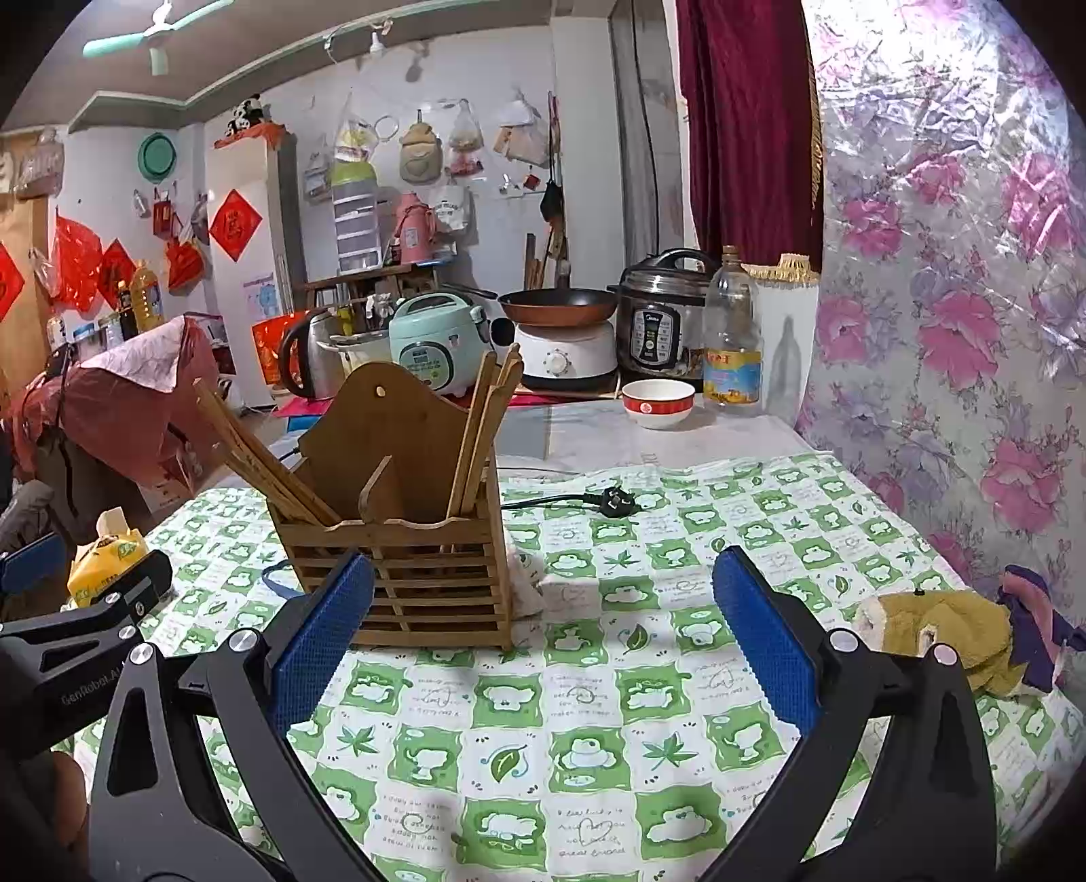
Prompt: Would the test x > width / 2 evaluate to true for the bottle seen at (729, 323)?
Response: yes

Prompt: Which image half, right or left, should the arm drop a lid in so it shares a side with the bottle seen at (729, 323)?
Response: right

